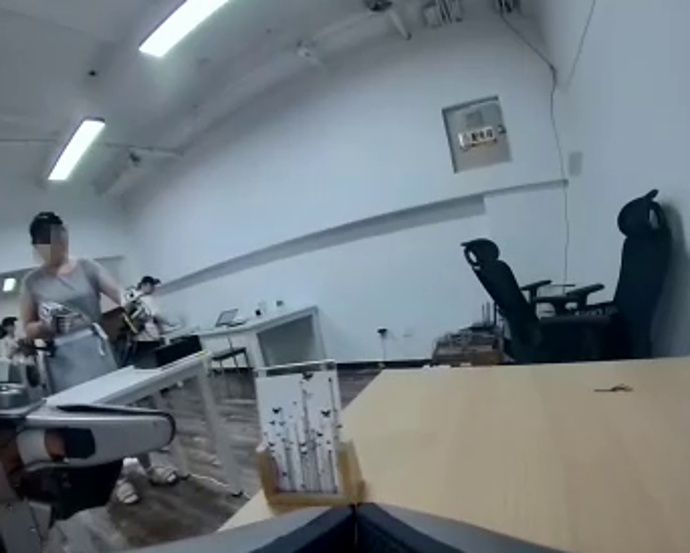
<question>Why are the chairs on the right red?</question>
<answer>They aren't red; the chairs on the right are black.</answer>
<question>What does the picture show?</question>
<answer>An office-like room with white walls, a light wooden table in front, black chairs on the right, and people near white tables on the left.</answer>
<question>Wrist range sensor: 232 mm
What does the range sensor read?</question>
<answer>232 mm</answer>
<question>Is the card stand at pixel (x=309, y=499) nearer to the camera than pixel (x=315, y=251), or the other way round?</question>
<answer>card stand at pixel (x=309, y=499)</answer>
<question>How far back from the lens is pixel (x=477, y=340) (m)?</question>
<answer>2.21</answer>
